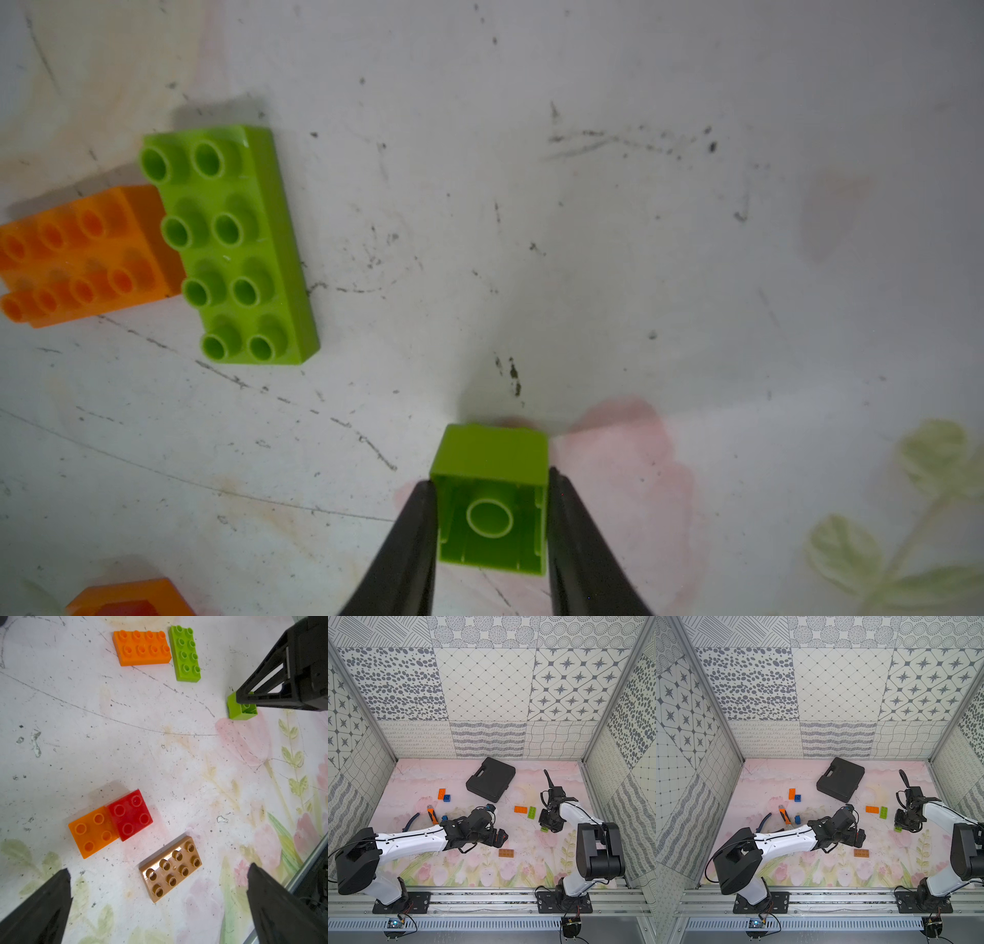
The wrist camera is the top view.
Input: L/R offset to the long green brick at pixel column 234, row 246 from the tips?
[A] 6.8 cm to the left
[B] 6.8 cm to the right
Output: A
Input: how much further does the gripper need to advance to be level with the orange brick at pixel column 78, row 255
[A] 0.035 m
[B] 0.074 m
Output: A
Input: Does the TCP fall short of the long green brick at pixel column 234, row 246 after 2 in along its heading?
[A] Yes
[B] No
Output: B
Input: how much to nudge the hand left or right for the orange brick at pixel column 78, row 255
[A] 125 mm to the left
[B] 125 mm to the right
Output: A
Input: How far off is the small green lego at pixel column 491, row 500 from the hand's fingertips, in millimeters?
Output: 2 mm.
